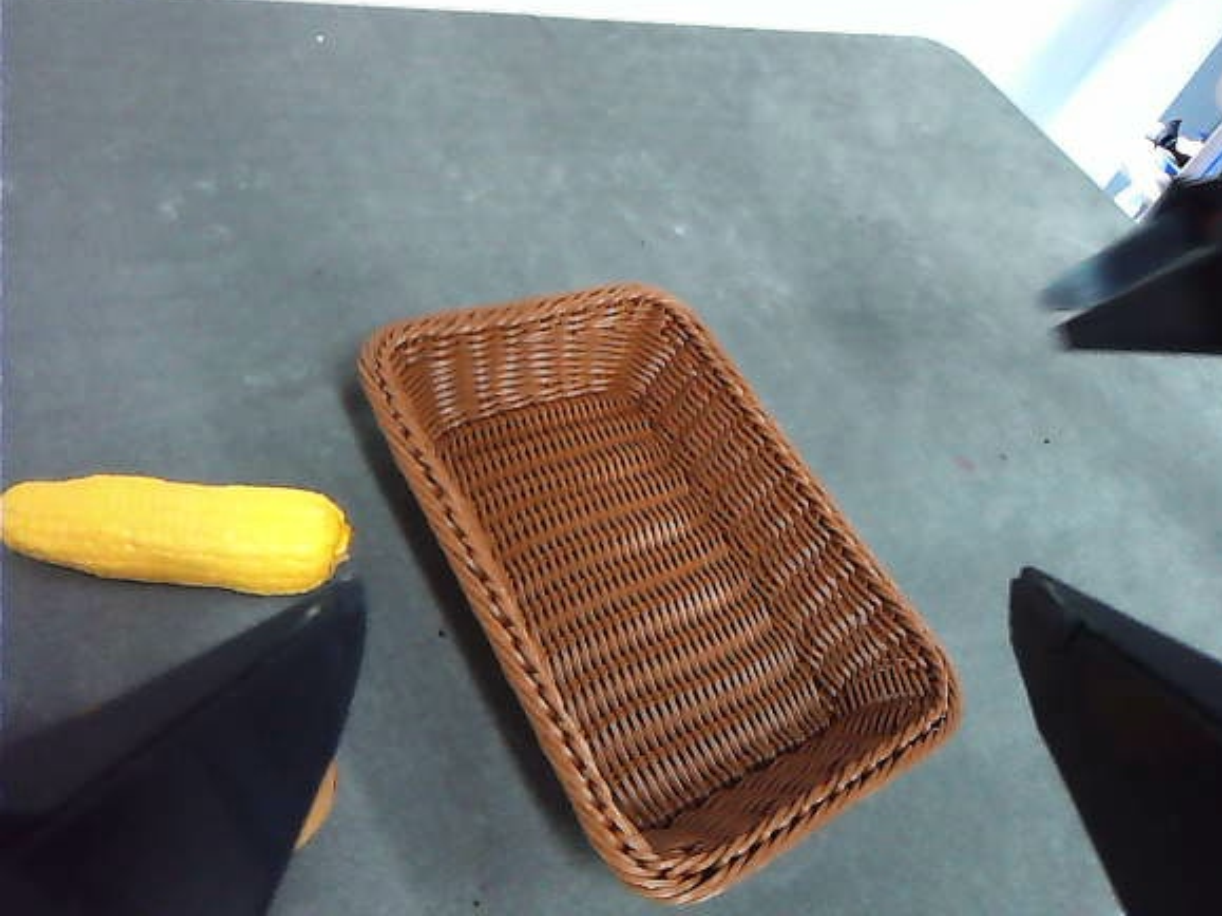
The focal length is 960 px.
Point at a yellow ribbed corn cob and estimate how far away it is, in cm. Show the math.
Location: (269, 541)
Edge pixels: (170, 580), (178, 481)
Apparent span = sqrt((178 - 170)^2 + (580 - 481)^2) = 99 px
Real span: about 4.1 cm
Distance from the camera = focal length * real span / apparent span = 960 * 4.1 / 99 = 39.8 cm
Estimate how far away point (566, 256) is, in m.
0.655
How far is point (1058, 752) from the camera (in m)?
0.119
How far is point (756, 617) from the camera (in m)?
0.504
